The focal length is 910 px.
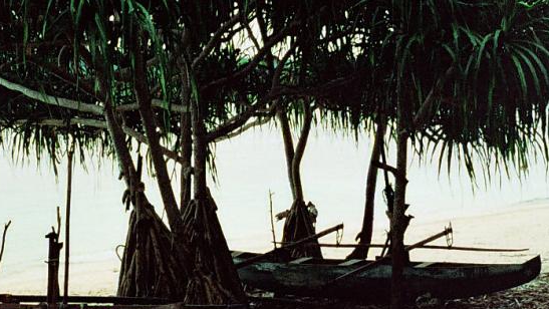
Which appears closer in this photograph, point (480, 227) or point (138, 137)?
point (138, 137)

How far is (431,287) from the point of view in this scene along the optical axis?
6874 mm

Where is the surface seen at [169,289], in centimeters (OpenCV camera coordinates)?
(-65, 83, 559)

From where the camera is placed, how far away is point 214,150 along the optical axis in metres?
7.86

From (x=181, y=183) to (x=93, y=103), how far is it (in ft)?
2.87

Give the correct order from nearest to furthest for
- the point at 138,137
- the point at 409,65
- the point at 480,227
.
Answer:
the point at 409,65, the point at 138,137, the point at 480,227

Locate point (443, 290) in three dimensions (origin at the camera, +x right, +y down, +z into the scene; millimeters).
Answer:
(1204, 987, 6838)

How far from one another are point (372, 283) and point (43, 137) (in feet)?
9.75

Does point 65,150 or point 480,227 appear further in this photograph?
point 480,227

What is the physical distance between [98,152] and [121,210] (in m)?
17.0

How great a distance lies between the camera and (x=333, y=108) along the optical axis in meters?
7.32

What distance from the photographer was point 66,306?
4878mm

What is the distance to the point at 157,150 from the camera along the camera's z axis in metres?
5.59

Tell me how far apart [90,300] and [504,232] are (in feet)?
40.1

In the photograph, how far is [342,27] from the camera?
543 centimetres

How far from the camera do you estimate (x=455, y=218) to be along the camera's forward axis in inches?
836

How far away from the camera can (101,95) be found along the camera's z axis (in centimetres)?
543

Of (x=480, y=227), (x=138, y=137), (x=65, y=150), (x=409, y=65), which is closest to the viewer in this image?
(x=409, y=65)

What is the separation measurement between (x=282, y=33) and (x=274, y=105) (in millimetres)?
999

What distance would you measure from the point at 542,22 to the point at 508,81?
40cm

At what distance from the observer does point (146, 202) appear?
565 centimetres

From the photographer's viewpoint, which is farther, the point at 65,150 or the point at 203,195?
the point at 65,150

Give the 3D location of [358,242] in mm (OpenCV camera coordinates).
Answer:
(683, 726, 7700)
